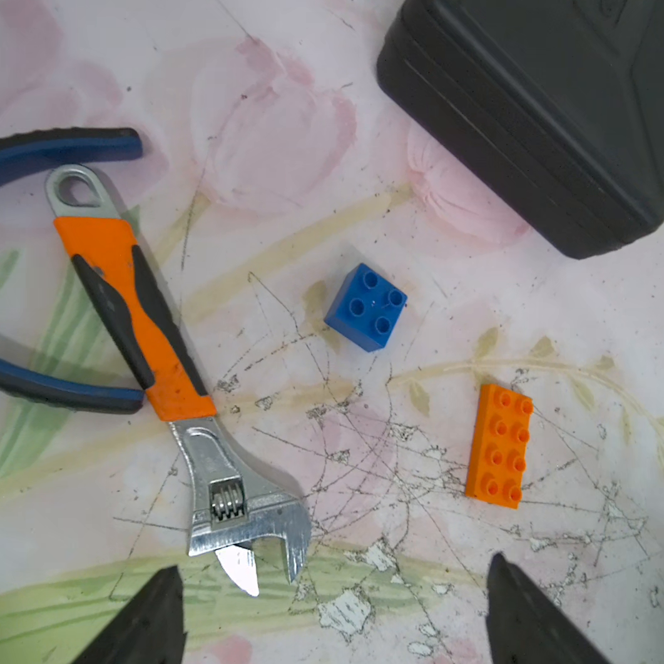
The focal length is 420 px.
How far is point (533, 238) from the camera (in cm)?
28.9
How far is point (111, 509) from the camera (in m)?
0.18
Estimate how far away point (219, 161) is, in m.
0.22
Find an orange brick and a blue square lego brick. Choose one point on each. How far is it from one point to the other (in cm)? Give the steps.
Orange brick: at (502, 418), depth ≈ 24.9 cm
Blue square lego brick: at (368, 304), depth ≈ 21.9 cm
Difference across the image ≈ 10.1 cm
Depth difference = 24.9 - 21.9 = 3.0 cm
Straight-line distance = sqrt(difference across the image^2 + depth difference^2) = sqrt(10.1^2 + 3.0^2) = 10.5 cm
